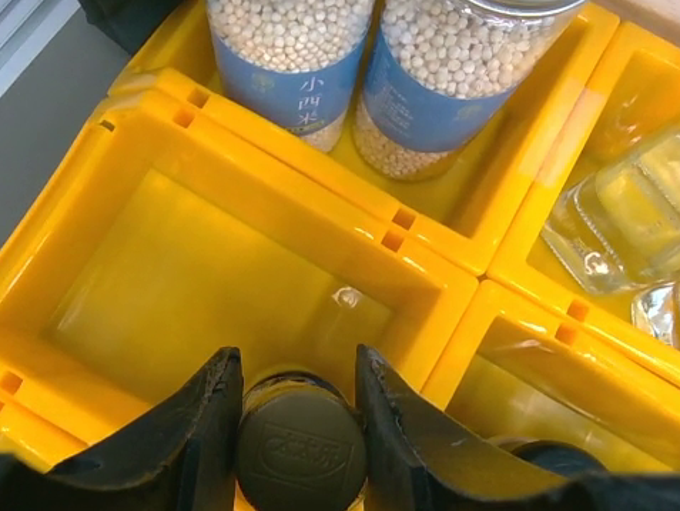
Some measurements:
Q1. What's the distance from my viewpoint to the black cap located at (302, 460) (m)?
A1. 0.112 meters

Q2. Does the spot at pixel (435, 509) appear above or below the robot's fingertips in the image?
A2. Below

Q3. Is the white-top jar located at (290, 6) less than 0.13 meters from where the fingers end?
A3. Yes

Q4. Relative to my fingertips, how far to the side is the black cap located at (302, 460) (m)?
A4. Right: 0.001 meters

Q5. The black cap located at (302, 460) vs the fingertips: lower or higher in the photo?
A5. Lower

